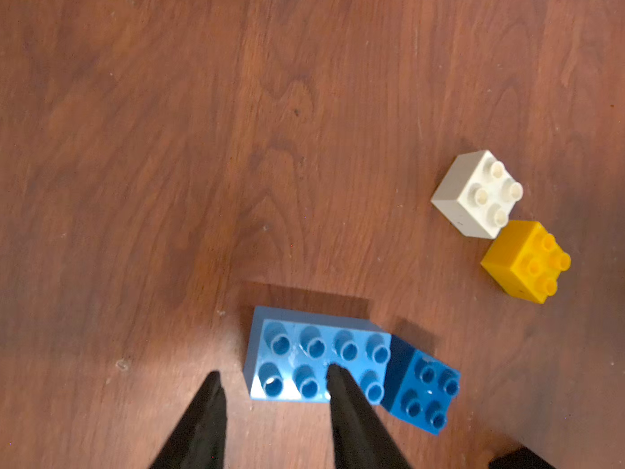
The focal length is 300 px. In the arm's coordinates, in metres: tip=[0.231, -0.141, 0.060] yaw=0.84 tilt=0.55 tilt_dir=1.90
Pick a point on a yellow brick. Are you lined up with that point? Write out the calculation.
Yellow brick: pixel (525, 260)
Going straight down, the gripper lands at: (262, 332)
Offset right in the image ~ 0.140 m
Offset up in the image ~ 0.021 m
Image right, in the arm's axes = (cos(yaw), sin(yaw)) = (cos(0.84), sin(0.84)) = (0.667, 0.745)
Image up, in the arm's axes = (-sin(yaw), cos(yaw)) = (-0.745, 0.667)
Move = offset right * image right + offset up * image up = 0.140 * (0.667, 0.745) + 0.021 * (-0.745, 0.667) = (0.078, 0.118) m
Goal = tip + move = (0.231, -0.141) + (0.078, 0.118) = (0.309, -0.023) m
Length of the move = sqrt(0.078**2 + 0.118**2) = 0.141 m
Lined up (within 0.02 m)? 0.141 >= 0.02, so no
